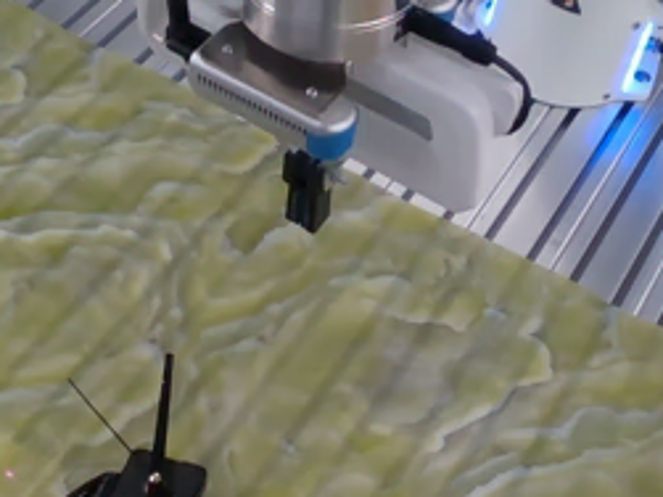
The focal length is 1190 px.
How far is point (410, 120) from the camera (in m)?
0.555
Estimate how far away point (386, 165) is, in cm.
58.2
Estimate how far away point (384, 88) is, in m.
0.545
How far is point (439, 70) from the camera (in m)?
0.539
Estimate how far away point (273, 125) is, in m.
0.623
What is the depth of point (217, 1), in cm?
55.3
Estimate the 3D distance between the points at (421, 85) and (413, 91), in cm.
0.5
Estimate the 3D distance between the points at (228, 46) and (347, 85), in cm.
6.8
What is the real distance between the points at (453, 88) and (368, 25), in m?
0.050
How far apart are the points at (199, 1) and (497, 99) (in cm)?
14.8
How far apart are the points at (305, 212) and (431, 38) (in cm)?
16.7
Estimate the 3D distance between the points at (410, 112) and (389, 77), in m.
0.019
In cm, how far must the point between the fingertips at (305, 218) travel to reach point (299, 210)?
2.0
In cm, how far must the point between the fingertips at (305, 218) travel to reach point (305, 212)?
2.1
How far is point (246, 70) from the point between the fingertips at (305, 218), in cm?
11.9
